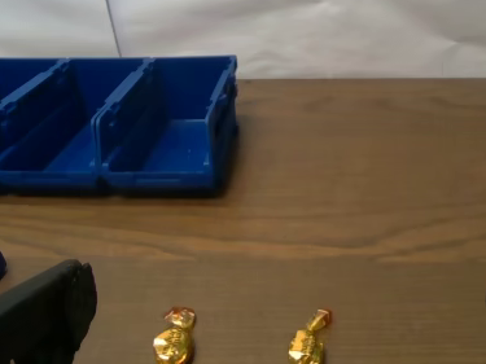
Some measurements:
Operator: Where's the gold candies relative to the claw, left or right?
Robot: left
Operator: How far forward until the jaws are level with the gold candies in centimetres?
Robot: 9.5
